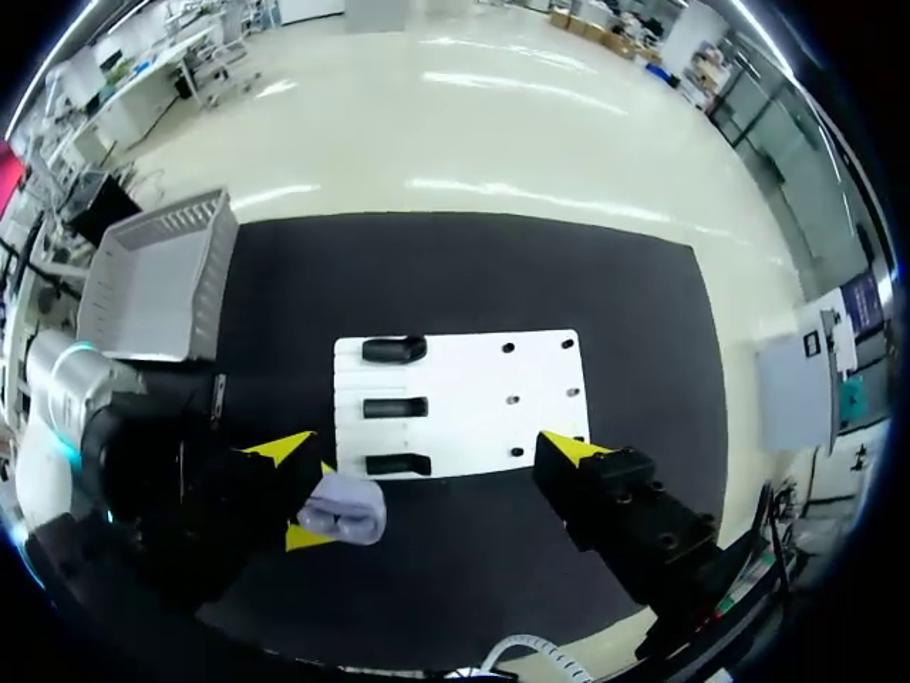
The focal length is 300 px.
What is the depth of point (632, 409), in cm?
34.0
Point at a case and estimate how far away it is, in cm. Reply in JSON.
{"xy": [349, 507], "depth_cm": 13.3}
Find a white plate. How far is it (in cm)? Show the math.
Location: (484, 392)
Edges: (457, 334), (463, 475)
Apparent span = √((463 − 457)² + (475 − 334)²) = 141 px
Actual span ≈ 15.9 cm
Depth = focal length × actual span / apparent span = 300 × 15.9 / 141 = 33.8 cm
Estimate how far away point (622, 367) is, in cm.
35.5
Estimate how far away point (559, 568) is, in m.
0.272
